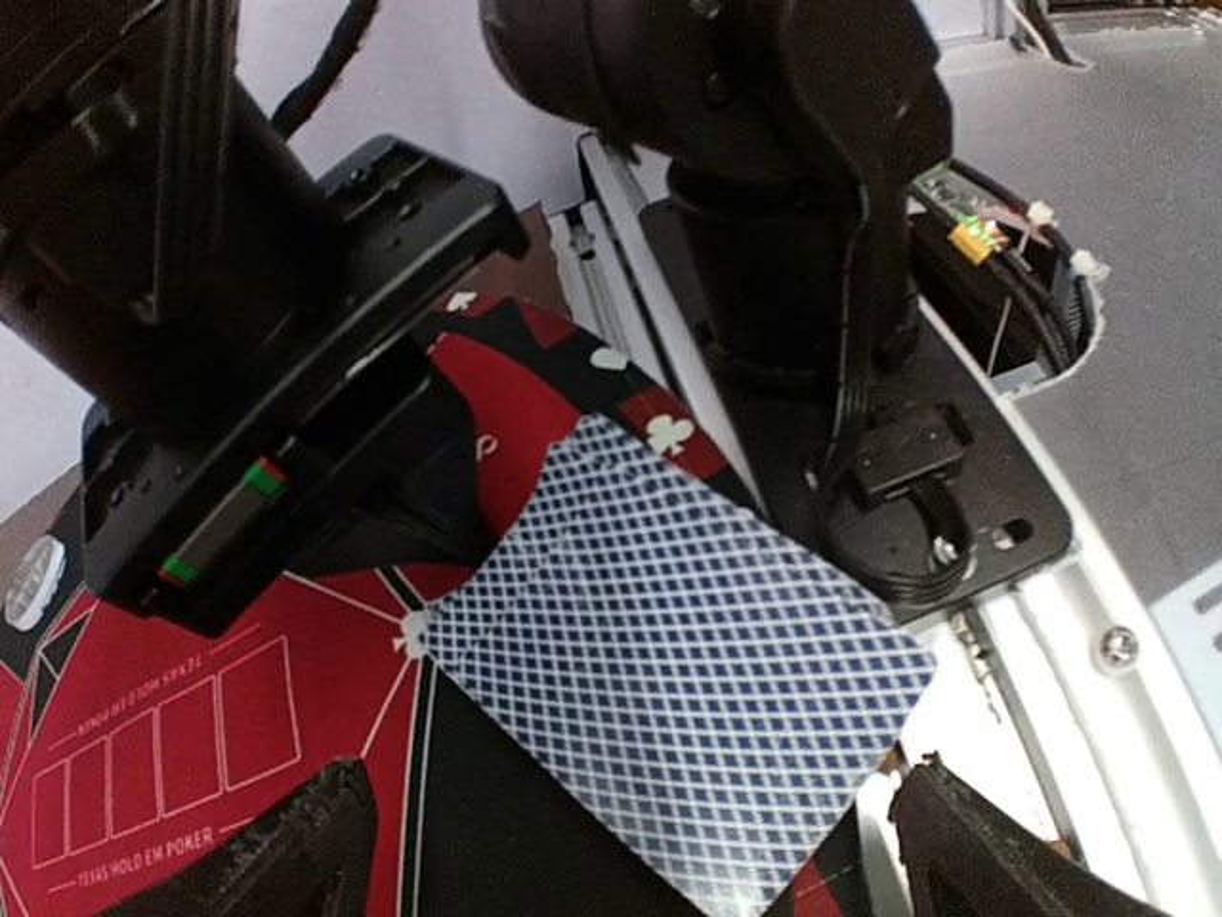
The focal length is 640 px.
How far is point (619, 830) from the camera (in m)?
0.127
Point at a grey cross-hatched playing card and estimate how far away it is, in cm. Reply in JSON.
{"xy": [669, 660], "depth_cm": 14.6}
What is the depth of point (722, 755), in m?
0.130
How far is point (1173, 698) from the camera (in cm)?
10.4
